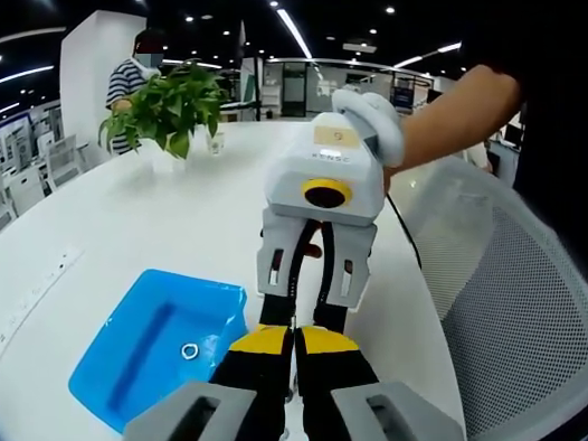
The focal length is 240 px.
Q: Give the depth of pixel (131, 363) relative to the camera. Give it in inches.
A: 6.4 in
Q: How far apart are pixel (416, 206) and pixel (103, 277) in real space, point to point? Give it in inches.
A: 21.7 in
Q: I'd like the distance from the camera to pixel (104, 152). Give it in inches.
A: 81.0 in
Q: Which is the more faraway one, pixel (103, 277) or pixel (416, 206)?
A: pixel (416, 206)
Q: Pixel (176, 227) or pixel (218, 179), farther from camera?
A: pixel (218, 179)
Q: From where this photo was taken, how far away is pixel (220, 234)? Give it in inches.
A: 14.9 in
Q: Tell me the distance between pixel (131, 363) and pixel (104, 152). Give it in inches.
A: 117.4 in
